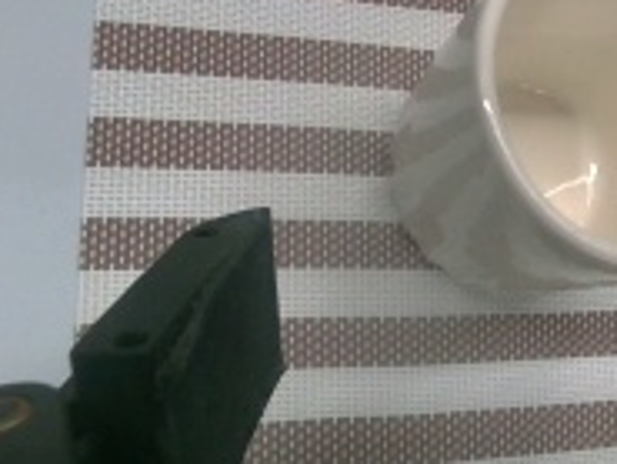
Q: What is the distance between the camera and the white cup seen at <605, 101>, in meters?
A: about 0.166 meters
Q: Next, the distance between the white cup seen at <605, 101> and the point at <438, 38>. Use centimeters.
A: about 4.6 centimeters
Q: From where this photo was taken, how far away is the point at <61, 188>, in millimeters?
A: about 168 millimeters
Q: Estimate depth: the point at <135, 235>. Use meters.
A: about 0.168 meters
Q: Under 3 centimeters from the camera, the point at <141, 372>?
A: nope
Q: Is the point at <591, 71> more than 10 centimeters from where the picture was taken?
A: yep
